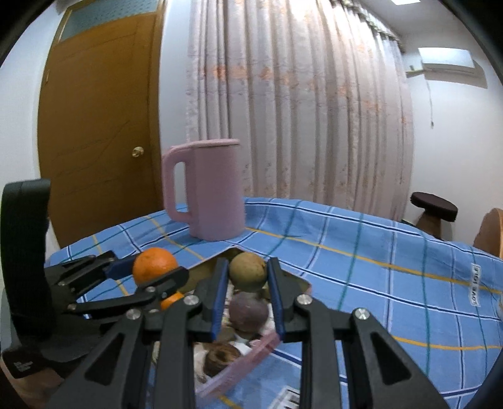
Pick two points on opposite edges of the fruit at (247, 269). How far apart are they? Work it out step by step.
Physical span ≈ 2.4 cm
Opposite edges: (247, 252), (247, 291)
Span in the image = 291 - 252 = 39 px
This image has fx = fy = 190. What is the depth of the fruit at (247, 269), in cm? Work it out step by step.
Depth = focal length * physical span / span in the image = 190 * 2.4 / 39 = 11.7 cm
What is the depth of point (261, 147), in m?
1.05
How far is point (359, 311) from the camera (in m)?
0.06
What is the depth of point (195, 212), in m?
0.41
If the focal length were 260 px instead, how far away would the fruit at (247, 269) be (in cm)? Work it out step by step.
Depth = focal length * physical span / span in the image = 260 * 2.4 / 39 = 16.0 cm
